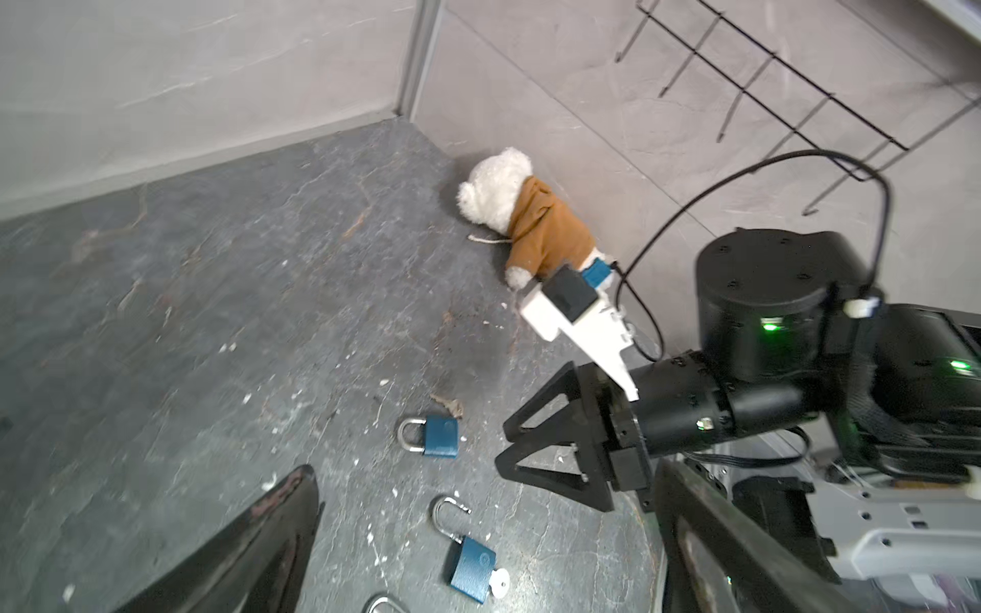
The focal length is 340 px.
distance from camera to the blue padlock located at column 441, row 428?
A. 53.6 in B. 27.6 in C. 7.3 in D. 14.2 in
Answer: D
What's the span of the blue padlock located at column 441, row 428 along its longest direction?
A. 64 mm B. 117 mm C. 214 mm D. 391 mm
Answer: A
